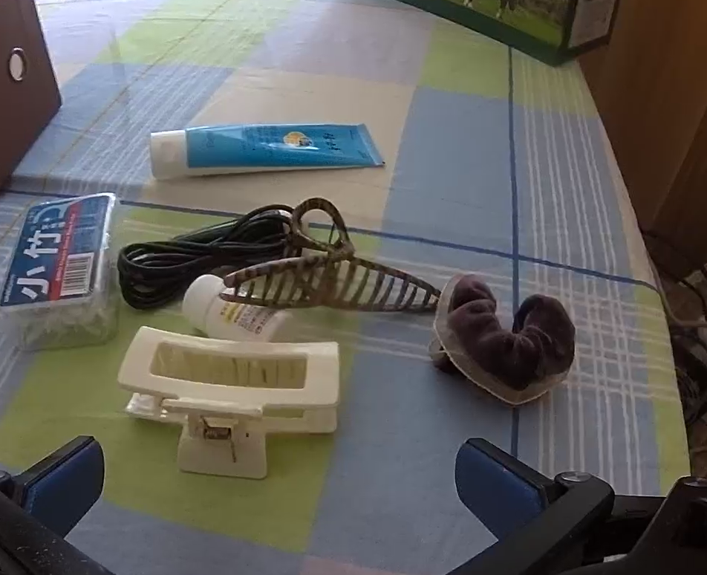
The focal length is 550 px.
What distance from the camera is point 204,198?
307mm

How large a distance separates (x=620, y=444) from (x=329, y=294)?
0.496 ft

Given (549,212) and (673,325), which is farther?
(673,325)

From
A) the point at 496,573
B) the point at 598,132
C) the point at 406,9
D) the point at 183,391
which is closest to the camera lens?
the point at 496,573

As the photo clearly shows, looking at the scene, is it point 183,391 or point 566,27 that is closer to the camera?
point 183,391

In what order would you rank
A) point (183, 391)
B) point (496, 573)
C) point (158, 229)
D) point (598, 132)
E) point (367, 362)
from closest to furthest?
1. point (496, 573)
2. point (183, 391)
3. point (367, 362)
4. point (158, 229)
5. point (598, 132)

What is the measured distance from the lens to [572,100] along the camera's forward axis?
16.19 inches

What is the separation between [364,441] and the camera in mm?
216

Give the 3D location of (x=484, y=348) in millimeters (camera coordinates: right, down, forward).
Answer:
(49, 22, 203)

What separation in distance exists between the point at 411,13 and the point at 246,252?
37.2 centimetres

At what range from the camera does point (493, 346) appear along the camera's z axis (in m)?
0.203

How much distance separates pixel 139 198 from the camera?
306mm

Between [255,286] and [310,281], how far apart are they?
2.7 cm

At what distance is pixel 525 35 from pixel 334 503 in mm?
431

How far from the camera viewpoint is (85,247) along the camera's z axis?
23.9 cm

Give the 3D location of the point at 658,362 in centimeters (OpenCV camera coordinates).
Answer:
(15.7, 3.6, 25.1)

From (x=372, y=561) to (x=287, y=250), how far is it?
14.9 centimetres

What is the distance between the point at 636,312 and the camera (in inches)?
10.71

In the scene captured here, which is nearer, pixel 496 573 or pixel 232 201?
pixel 496 573

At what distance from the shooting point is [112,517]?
0.183 m

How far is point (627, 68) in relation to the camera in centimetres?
62.5

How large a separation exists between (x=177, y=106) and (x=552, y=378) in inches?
12.24

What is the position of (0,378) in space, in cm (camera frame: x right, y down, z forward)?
(-16.3, 4.2, 21.8)
